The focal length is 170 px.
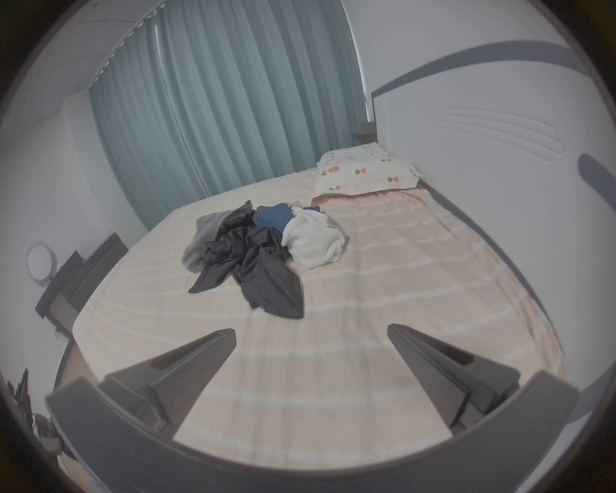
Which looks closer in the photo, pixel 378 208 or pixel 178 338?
pixel 178 338

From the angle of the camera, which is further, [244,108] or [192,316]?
[244,108]

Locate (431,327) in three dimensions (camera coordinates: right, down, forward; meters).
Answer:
(0.200, 0.129, 0.214)

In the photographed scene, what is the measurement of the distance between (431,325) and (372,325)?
0.100 meters

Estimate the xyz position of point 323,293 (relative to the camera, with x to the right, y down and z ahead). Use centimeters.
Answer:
(3.2, 9.3, 32.5)

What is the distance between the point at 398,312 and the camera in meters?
0.253

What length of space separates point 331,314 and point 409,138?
0.744m

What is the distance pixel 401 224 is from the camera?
42.7 centimetres

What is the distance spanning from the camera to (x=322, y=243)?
0.370 meters

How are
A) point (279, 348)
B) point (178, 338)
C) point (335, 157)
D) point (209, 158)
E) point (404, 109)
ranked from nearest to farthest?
1. point (279, 348)
2. point (178, 338)
3. point (404, 109)
4. point (335, 157)
5. point (209, 158)

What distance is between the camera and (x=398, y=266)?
326 mm

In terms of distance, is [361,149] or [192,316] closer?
[192,316]

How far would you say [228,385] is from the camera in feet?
0.692

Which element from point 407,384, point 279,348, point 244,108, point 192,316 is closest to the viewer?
point 407,384

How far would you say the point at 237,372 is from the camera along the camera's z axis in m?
0.229

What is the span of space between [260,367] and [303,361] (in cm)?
7.4

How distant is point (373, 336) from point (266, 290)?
224 mm

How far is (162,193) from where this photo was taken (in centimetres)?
164.4

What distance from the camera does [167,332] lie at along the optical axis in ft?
1.029

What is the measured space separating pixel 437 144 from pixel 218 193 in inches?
73.42

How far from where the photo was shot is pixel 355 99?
3.516 ft

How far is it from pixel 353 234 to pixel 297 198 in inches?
15.36

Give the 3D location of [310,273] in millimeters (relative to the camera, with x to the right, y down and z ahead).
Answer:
(8, 61, 374)
